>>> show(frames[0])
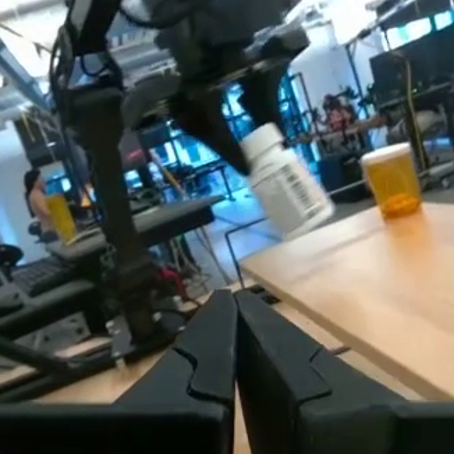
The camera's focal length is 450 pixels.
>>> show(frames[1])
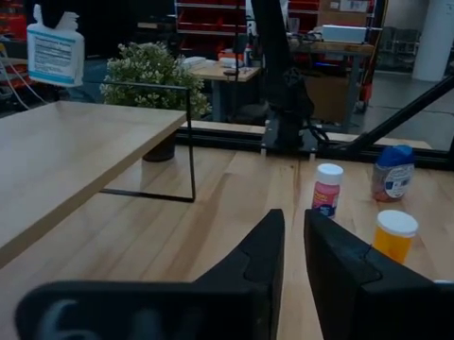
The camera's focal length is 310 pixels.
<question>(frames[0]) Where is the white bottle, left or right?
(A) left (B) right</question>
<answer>B</answer>
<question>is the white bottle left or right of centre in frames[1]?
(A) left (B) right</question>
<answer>A</answer>
